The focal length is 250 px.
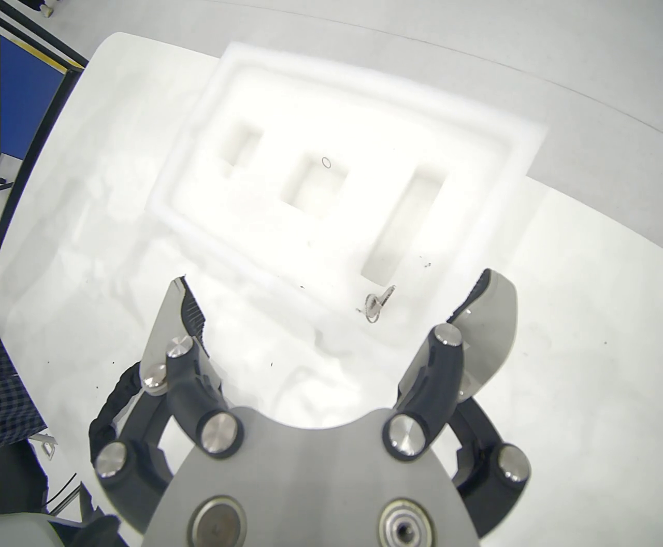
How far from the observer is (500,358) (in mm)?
70

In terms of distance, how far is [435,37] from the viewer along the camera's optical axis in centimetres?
86.9

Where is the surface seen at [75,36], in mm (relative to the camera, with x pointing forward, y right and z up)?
(1646, -1883, 1762)

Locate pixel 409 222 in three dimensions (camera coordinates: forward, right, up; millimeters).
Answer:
(189, 68, 32)

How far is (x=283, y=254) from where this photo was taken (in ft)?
0.700

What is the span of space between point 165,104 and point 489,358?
1.426 ft

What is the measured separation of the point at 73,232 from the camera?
14.13 inches

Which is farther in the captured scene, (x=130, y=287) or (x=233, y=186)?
(x=130, y=287)

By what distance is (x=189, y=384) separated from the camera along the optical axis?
71 mm

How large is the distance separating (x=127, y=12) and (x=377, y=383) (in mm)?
2589

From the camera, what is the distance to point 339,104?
20.7 centimetres

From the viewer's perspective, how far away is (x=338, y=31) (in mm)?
1002

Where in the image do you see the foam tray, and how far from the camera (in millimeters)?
[362, 84], 198 millimeters

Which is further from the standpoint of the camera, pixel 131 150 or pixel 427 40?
pixel 427 40

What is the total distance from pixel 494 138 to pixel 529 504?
0.924ft

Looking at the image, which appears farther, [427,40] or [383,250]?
[427,40]

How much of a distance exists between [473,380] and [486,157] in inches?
6.54

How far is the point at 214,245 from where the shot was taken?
23.3 centimetres
